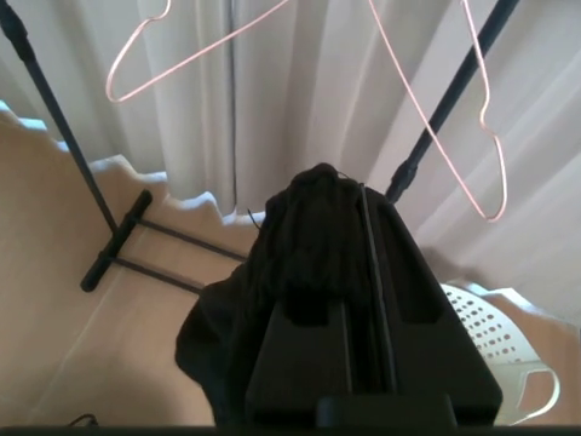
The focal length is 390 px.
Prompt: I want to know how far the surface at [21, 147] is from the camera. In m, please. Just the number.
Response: 1.594

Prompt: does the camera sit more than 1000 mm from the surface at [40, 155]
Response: yes

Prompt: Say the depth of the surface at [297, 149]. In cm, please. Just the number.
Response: 109.6

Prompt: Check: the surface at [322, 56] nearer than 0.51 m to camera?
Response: no

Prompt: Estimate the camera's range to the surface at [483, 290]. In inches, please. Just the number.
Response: 57.4

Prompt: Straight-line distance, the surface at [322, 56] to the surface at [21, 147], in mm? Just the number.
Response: 1360

